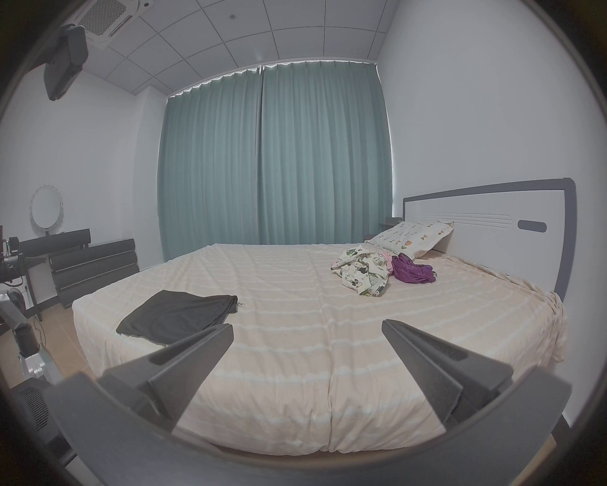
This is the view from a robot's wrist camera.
- What's the camera's distance to the spot at (x=437, y=300)? In m, please.
- It's 0.434 metres away.
- Determine whether the spot at (x=390, y=260) is positioned at a distance of less than 1 metre from the camera. Reply YES or NO.
- YES
- What is the depth value of the spot at (x=290, y=227)? In m, please.
- 1.922 metres.
- which is nearer, the spot at (x=420, y=172) or the spot at (x=282, y=241)
- The closer one is the spot at (x=420, y=172).
- If you stretched a string from the spot at (x=420, y=172) straight to the spot at (x=378, y=165), how long would it be? In m, please.
- Looks like 0.657 metres.
- I want to know how far the spot at (x=378, y=165) is from the camera. In m, please.
- Roughly 1.732 metres from the viewpoint.
- Find the distance between the spot at (x=247, y=254) and the camera. In m, please.
- Depth: 1.177 metres.
